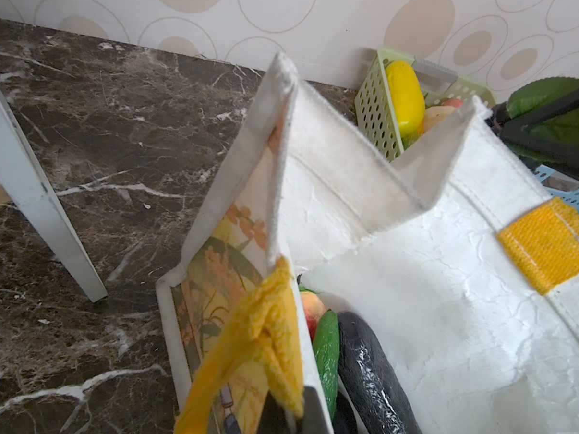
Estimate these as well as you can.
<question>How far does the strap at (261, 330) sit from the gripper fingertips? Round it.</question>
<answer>about 3 cm</answer>
